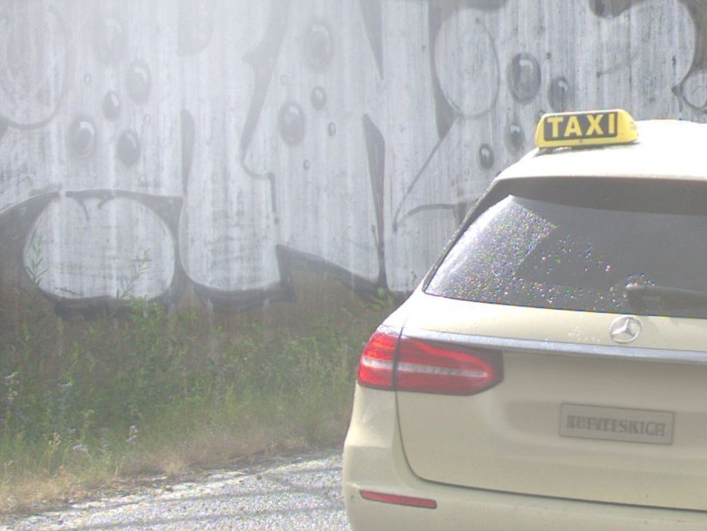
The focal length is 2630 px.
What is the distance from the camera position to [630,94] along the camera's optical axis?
1688 cm

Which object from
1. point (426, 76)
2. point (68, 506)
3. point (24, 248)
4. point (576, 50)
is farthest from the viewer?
point (576, 50)

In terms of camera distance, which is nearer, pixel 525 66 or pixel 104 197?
pixel 104 197

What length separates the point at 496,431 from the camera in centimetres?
656

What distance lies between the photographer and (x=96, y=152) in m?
13.4

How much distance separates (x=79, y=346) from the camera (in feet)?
43.6

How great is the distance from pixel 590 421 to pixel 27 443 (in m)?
5.67

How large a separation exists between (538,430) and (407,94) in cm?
901

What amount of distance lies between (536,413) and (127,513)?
3.62 meters

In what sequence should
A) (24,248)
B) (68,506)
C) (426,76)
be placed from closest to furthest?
(68,506)
(24,248)
(426,76)

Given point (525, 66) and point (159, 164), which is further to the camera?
point (525, 66)

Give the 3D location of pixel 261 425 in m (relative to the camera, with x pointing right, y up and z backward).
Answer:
(-0.42, -0.72, -11.99)

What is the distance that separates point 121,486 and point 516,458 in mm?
3957

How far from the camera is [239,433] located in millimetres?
11456

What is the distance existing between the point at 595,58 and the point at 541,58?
1.80 ft

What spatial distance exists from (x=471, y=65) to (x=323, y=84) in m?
1.36

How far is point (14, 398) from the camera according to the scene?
12.1 metres

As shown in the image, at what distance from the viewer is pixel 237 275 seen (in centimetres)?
1433

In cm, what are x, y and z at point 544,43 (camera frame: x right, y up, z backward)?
(119, 138, -1636)

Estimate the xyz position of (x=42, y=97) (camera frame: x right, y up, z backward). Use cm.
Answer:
(-154, 82, -1310)

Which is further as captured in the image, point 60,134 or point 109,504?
point 60,134

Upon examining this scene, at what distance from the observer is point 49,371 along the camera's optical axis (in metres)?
11.9

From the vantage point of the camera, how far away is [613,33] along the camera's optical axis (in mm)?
16813
